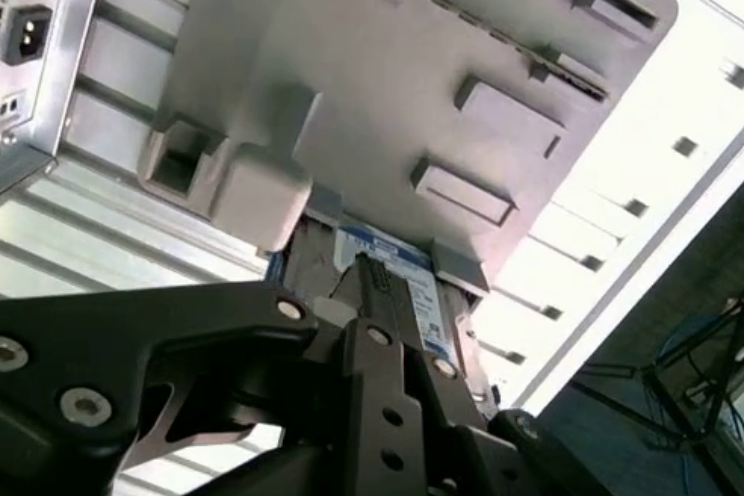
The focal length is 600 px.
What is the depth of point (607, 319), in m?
0.385
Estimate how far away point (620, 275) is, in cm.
36.9
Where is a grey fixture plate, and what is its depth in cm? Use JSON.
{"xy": [393, 55], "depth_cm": 30.4}
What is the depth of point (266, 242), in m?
0.212
